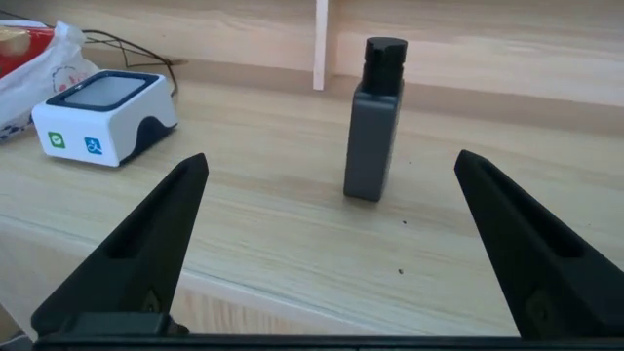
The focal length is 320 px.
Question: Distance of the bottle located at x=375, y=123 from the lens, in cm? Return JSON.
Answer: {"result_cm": 24.4}

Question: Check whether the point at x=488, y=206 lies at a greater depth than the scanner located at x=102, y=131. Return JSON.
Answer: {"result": false}

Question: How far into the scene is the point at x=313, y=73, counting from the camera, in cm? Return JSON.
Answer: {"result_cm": 56.9}

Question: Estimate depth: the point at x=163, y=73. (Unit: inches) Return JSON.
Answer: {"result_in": 23.0}

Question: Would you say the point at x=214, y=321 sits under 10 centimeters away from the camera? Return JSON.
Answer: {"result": false}

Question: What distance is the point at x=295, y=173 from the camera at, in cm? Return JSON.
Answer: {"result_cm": 31.7}

